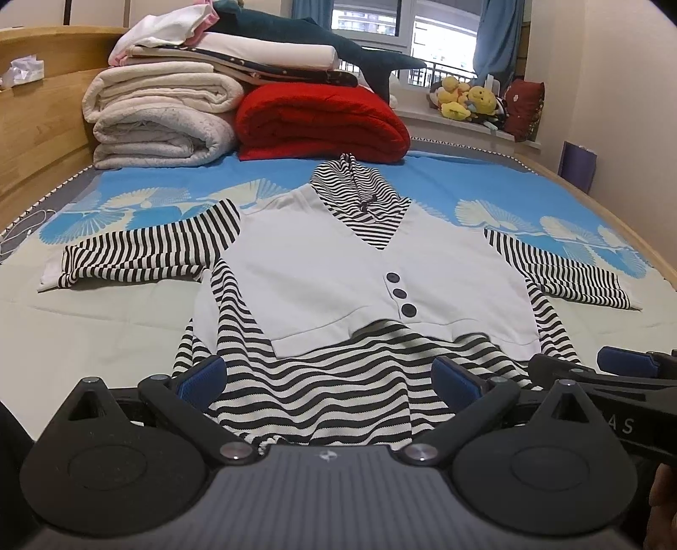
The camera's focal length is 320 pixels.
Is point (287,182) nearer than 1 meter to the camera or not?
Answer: Yes.
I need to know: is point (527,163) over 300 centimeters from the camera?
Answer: No.
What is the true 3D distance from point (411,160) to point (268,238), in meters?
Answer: Close to 0.746 meters.
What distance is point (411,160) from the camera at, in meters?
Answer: Close to 1.050 meters.
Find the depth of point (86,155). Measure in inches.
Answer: Roughly 33.2 inches from the viewpoint.
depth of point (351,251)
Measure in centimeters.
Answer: 52.1 centimeters.
